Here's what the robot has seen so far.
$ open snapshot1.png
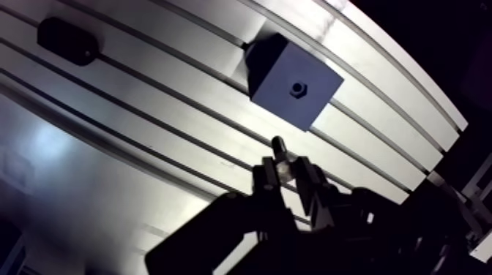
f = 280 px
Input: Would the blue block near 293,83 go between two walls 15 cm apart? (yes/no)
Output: Yes.
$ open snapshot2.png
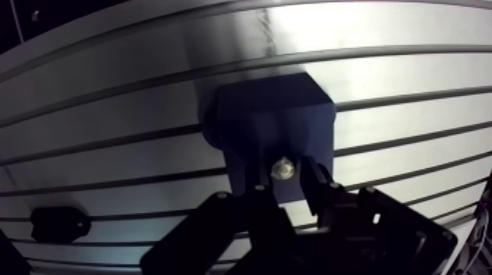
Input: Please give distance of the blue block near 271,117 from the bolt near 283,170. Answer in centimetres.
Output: Around 3.5 cm.
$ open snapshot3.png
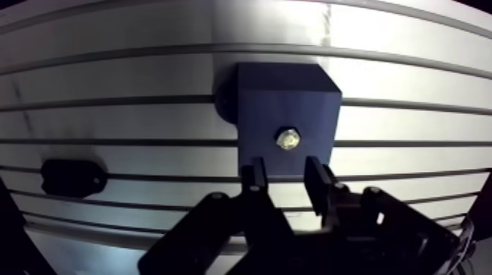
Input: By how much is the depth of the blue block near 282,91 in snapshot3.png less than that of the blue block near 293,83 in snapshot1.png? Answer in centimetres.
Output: 9.5 cm.
